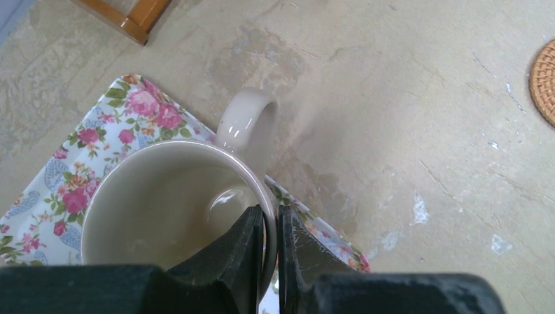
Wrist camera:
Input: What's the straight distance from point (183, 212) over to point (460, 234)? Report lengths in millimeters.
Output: Looks like 225 mm.
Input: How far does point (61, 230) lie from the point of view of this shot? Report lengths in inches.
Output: Depth: 11.5 in.
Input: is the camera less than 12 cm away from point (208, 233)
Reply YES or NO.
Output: NO.
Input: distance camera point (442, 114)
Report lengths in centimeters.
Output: 26.3 cm from the camera.
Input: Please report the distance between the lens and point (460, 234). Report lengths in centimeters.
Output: I'd estimate 24.8 cm.
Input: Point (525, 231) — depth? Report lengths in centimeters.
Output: Roughly 24.1 cm.
